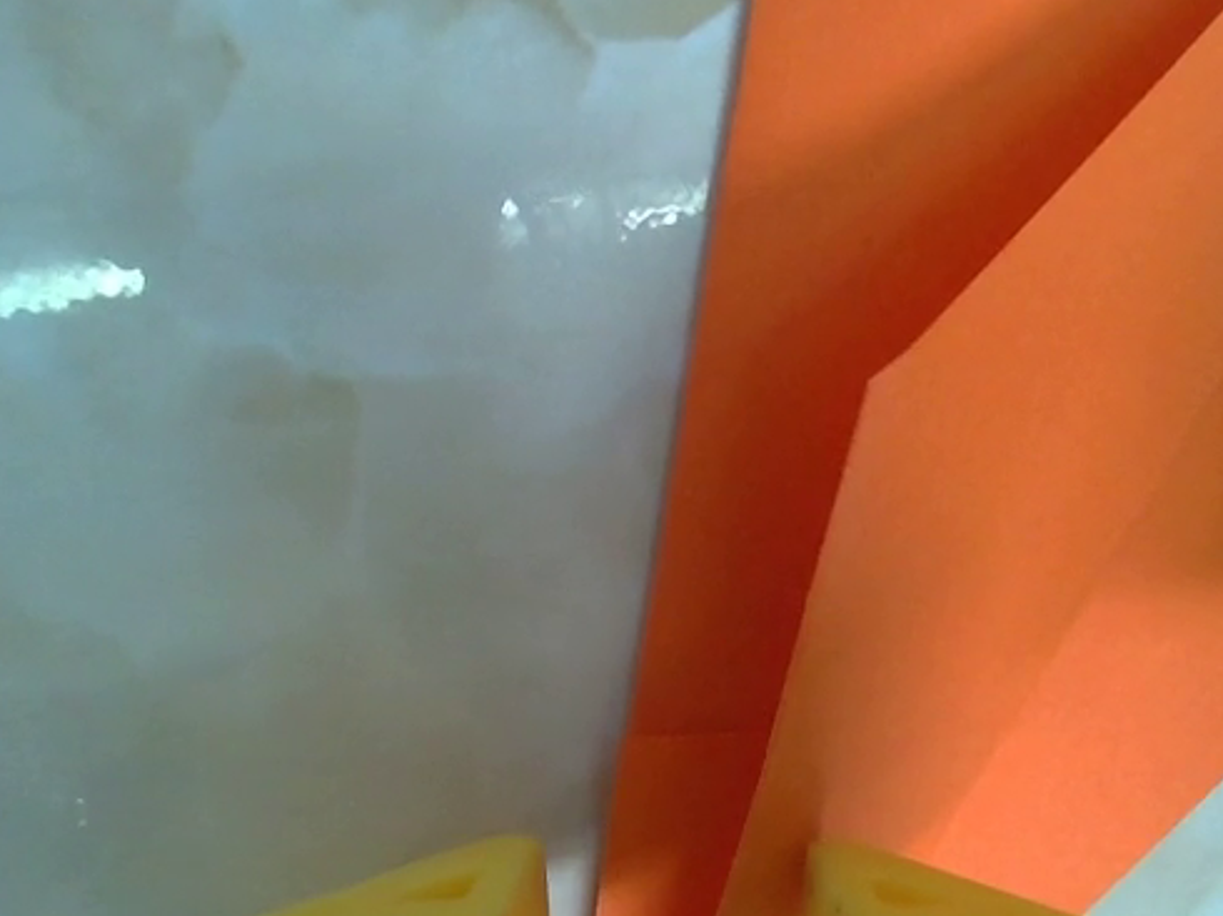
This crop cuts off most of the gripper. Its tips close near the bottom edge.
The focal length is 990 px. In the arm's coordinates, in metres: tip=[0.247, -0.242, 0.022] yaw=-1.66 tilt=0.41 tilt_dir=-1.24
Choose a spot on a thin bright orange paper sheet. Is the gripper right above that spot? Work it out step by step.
Thin bright orange paper sheet: at (1067, 587)
Going straight down, the gripper lands at: (648, 837)
Offset right in the image ≈ 0.049 m
Offset up in the image ≈ 0.021 m
Image right, in the arm's axes = (cos(yaw), sin(yaw)) = (cos(-1.66), sin(-1.66)) = (-0.089, -0.996)
Image up, in the arm's axes = (-sin(yaw), cos(yaw)) = (0.996, -0.089)
Move = offset right * image right + offset up * image up = 0.049 * (-0.089, -0.996) + 0.021 * (0.996, -0.089) = (0.017, -0.051) m
Target = tip + move = (0.247, -0.242) + (0.017, -0.051) = (0.264, -0.293) m
Distance to move = sqrt(0.017^2 + (-0.051)^2) = 0.054 m
Lined up (within 0.02 m)? 0.054 >= 0.02, so no
